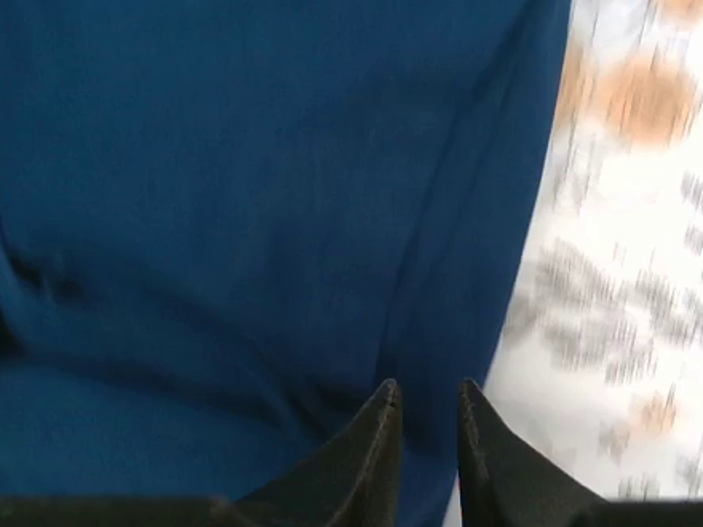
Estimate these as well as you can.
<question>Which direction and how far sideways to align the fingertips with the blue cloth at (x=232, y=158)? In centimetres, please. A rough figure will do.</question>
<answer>Left by 6 cm.</answer>
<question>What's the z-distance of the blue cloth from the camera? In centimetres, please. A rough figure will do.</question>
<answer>20 cm.</answer>
